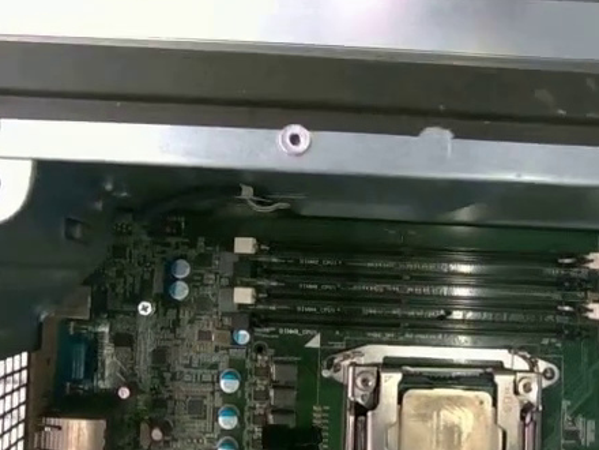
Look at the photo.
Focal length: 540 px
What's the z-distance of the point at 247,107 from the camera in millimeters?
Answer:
87 millimetres or so.
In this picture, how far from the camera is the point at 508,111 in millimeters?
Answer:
About 90 millimetres.
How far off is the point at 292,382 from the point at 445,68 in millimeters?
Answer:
It comes to 166 millimetres.
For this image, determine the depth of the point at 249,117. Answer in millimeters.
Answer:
Approximately 86 millimetres.
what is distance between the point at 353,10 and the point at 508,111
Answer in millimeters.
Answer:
roughly 203 millimetres
